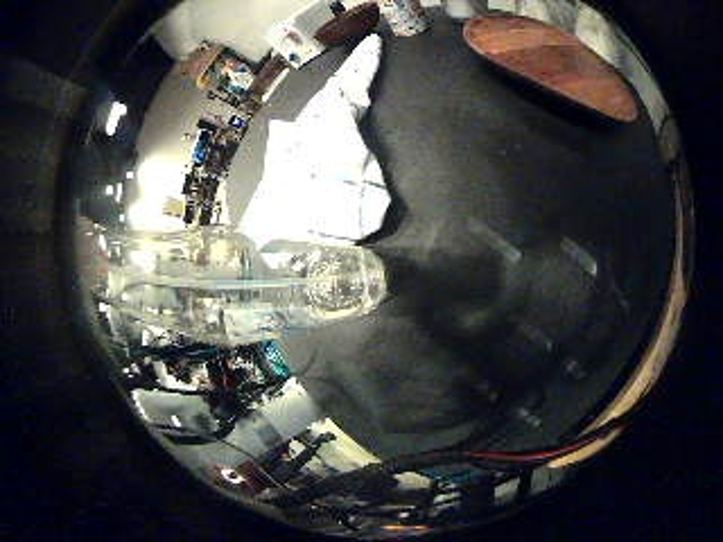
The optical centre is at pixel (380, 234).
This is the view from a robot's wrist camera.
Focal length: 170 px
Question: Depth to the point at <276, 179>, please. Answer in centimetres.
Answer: It's 21 centimetres away.

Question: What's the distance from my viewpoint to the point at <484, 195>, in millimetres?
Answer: Estimated at 129 millimetres.

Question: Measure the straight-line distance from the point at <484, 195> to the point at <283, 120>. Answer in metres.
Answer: Just about 0.46 metres.

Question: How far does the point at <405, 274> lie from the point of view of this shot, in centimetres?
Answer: 15 centimetres, roughly.

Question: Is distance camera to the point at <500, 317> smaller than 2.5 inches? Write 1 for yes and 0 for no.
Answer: 0

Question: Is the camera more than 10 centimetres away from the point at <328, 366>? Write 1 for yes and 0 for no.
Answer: 1

